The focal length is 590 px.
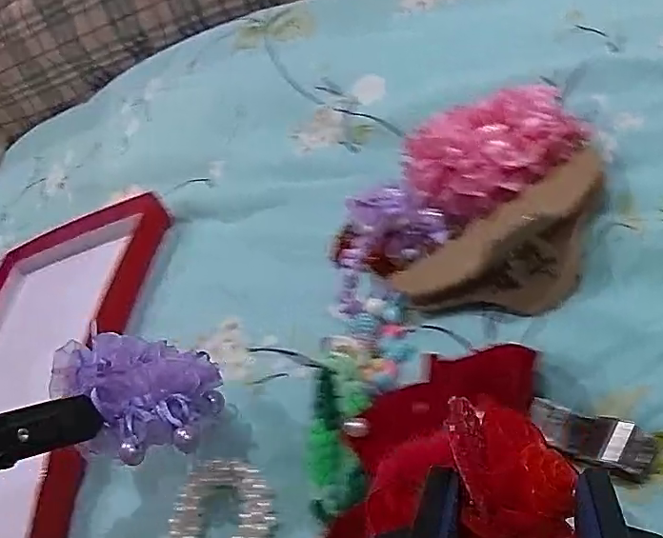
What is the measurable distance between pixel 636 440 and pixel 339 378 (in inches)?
5.00

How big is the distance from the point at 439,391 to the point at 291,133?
0.263 metres

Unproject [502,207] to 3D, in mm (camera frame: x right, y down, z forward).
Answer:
(76, -28, 256)

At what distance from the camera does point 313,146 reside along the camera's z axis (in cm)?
40.7

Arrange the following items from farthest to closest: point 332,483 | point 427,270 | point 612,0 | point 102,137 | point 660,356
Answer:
point 102,137, point 612,0, point 427,270, point 332,483, point 660,356

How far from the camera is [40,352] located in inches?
16.36

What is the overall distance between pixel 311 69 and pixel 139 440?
314mm

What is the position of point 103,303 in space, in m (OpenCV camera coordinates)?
(-0.149, 0.018, 0.359)

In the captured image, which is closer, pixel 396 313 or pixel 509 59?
pixel 396 313

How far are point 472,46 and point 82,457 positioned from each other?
358mm

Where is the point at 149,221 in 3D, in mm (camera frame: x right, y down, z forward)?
(-134, -36, 412)

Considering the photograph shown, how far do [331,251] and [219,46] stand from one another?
27.6 centimetres

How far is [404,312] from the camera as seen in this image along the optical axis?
28.1 cm

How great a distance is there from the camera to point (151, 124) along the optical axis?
0.510 m

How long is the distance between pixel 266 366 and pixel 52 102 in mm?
544

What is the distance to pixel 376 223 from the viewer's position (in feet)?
0.946

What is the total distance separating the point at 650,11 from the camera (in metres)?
0.316

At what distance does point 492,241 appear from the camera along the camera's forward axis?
0.242 m

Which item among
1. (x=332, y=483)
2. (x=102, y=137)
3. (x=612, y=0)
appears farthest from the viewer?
(x=102, y=137)

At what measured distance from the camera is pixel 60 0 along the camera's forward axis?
0.546 meters

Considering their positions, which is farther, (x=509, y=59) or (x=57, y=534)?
(x=509, y=59)

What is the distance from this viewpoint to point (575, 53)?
1.061 feet

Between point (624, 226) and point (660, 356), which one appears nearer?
point (660, 356)
